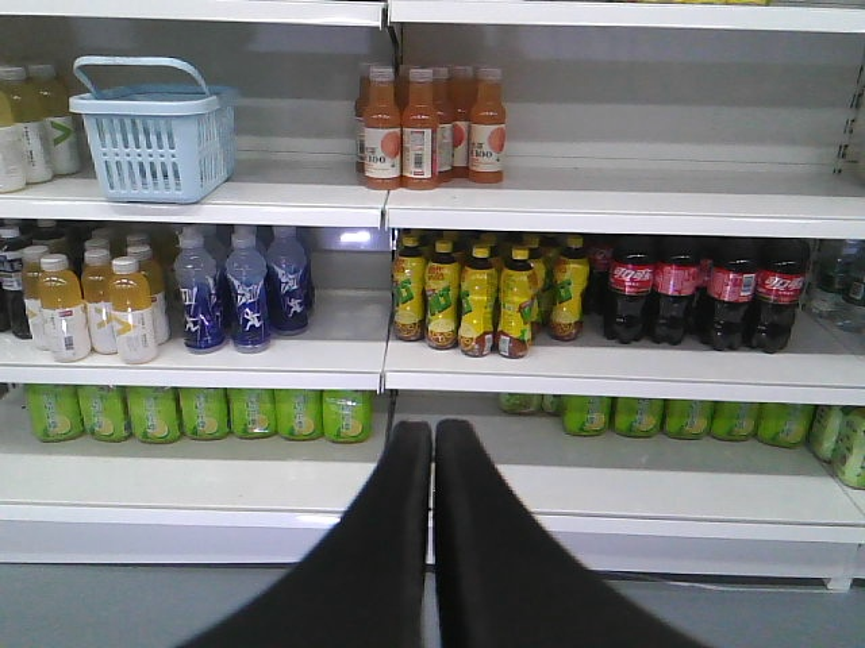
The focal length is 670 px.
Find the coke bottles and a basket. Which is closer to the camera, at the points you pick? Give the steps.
Coke bottles: at (704, 290), depth ~ 127.9 cm
Basket: at (154, 128), depth ~ 97.7 cm
Depths: 97.7 < 127.9
Answer: basket
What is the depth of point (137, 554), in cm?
129.4
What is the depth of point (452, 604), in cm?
8.3
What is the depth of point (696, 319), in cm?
130.5
